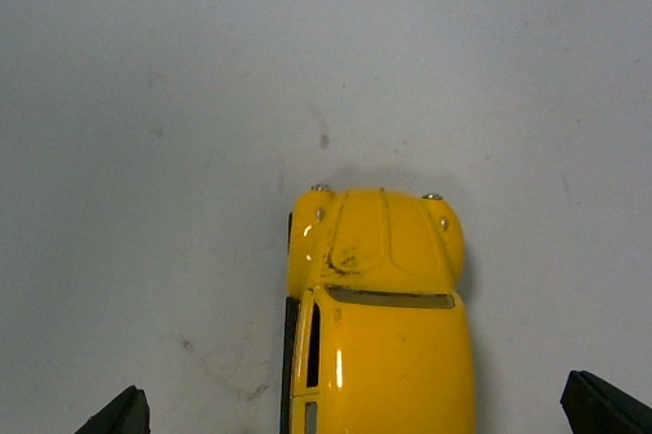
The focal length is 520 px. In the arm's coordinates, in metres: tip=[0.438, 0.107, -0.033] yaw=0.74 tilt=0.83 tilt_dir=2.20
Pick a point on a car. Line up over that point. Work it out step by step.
Car: pixel (377, 387)
Spot straight below the gripper: (328, 393)
Error right in the picture ~ 0.010 m
Error up in the picture ~ 0.002 m
Picture right, in the arm's axes = (cos(yaw), sin(yaw)) = (cos(0.74), sin(0.74)) = (0.738, 0.674)
Picture up, in the arm's axes = (-sin(yaw), cos(yaw)) = (-0.674, 0.738)
Move = error right * picture right + error up * picture up = 0.010 * (0.738, 0.674) + 0.002 * (-0.674, 0.738) = (0.006, 0.008) m
Target = tip + move = (0.438, 0.107) + (0.006, 0.008) = (0.444, 0.115) m
Length of the move = sqrt(0.006**2 + 0.008**2) = 0.010 m
Lined up already (within 0.02 m)? 0.010 < 0.02, so yes
